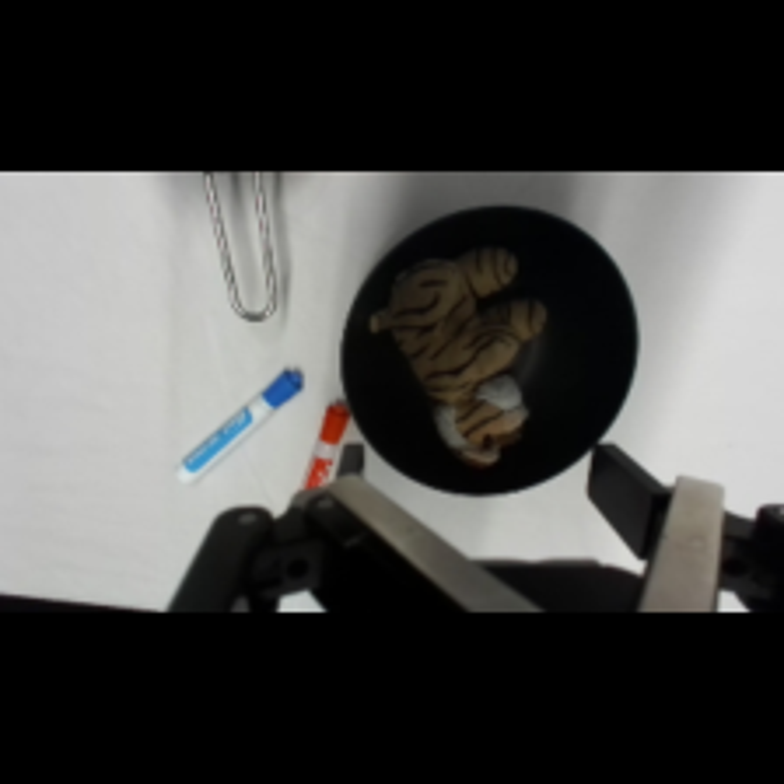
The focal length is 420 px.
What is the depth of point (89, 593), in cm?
37.6
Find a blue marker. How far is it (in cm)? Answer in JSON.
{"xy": [260, 411], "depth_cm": 31.3}
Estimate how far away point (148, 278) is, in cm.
29.9
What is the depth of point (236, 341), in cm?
31.2
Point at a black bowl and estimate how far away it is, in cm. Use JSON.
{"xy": [575, 379], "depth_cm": 29.2}
